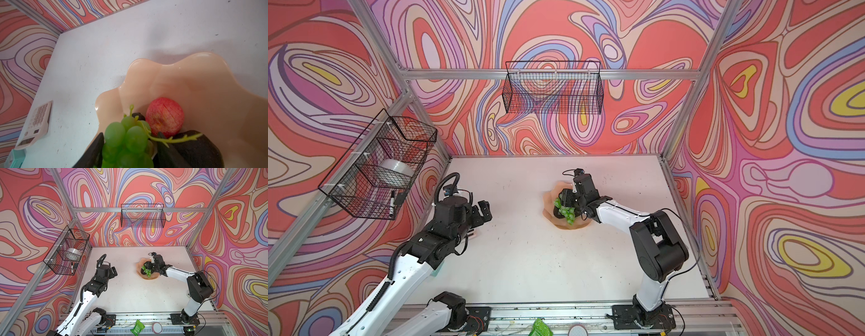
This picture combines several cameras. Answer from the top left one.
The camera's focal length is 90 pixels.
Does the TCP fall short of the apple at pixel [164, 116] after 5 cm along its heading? No
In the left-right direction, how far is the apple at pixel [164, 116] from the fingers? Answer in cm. Right: 5.0 cm
